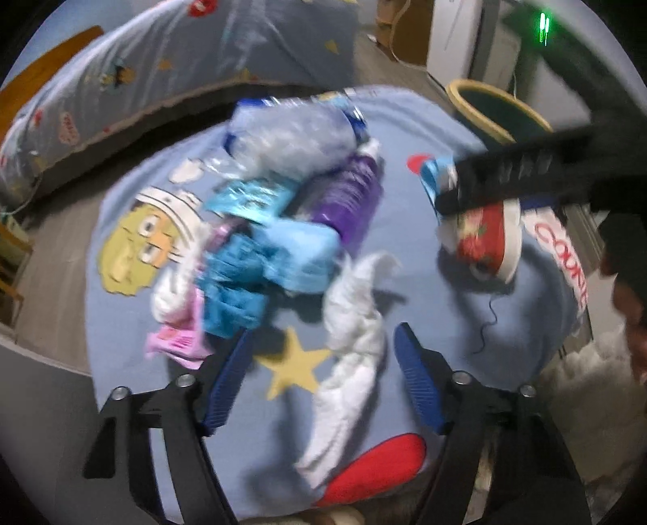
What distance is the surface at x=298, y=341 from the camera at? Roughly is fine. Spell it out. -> six inches
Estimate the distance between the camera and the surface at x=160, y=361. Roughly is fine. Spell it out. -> six inches
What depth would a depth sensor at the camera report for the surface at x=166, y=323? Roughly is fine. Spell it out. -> six inches
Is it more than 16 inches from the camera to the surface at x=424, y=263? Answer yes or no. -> no
